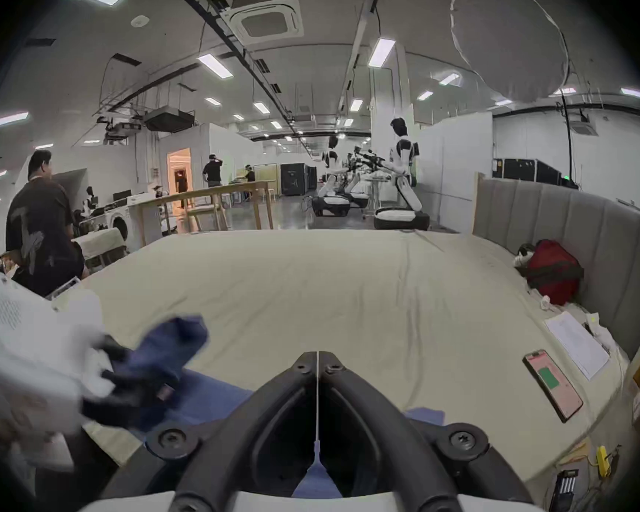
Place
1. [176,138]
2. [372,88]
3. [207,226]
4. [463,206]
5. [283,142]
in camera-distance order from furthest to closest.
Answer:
[283,142]
[176,138]
[372,88]
[207,226]
[463,206]

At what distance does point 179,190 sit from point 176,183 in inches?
12.69

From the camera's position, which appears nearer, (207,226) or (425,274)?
(425,274)

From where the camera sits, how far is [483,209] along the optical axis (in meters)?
0.912

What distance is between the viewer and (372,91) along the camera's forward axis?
463.4cm

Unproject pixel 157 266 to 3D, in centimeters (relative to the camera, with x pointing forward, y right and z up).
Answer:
(69.1, -66.4, -3.6)

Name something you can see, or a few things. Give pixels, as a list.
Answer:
- red bag (555, 271)
- phone (552, 384)
- grey headboard (577, 227)

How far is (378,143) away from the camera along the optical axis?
512.6 centimetres

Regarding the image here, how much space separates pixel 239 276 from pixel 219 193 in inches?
63.01

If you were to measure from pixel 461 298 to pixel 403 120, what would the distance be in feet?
8.399

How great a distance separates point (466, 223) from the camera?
7.920 ft

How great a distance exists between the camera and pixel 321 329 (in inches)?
14.65

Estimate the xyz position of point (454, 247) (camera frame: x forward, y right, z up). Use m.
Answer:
(0.816, 0.603, 0.044)

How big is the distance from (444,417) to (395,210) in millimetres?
2569

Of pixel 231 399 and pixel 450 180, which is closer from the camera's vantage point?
pixel 231 399

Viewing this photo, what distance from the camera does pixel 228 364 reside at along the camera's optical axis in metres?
0.285

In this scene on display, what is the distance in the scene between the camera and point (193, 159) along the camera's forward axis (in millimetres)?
5833

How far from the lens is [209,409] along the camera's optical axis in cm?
20.1
